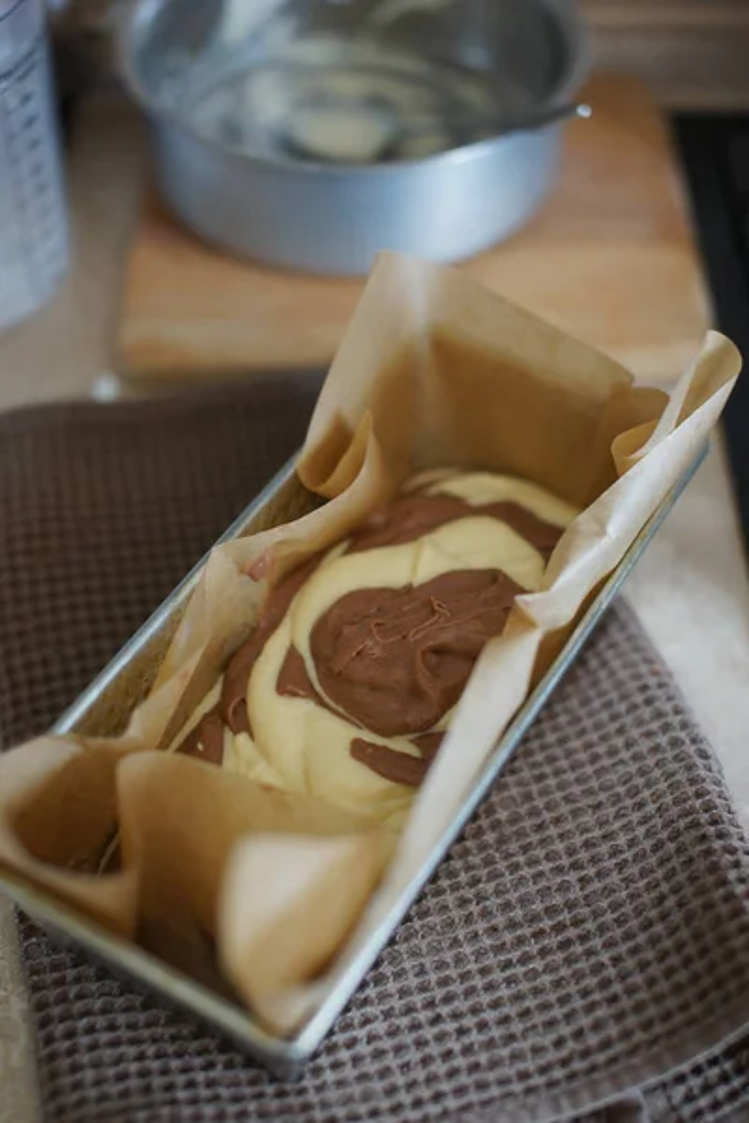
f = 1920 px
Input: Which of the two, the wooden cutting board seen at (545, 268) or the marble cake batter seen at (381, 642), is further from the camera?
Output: That's the wooden cutting board.
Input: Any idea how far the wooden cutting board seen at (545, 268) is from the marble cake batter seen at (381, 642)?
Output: Around 31.8 cm, point to point.
